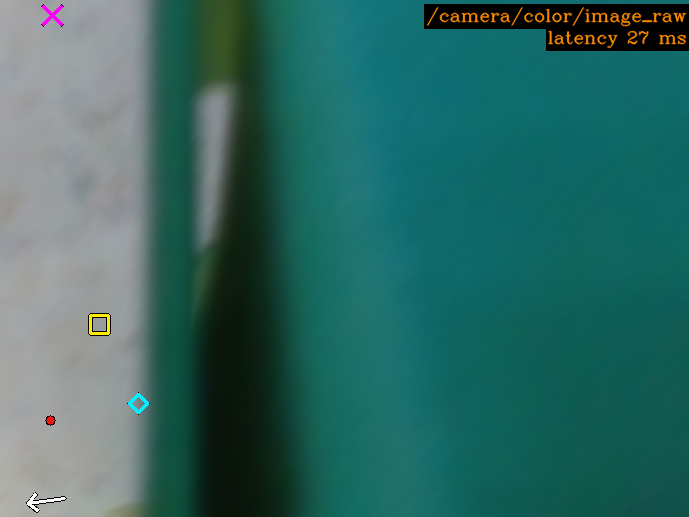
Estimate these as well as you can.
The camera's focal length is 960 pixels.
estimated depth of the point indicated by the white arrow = 21.3 cm
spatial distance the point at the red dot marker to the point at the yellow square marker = 2.5 cm
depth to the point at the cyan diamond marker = 21.3 cm
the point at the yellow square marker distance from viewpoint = 21.4 cm
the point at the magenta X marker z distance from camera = 21.8 cm
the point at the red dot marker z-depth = 21.4 cm
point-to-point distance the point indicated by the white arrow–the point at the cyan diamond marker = 3.5 cm
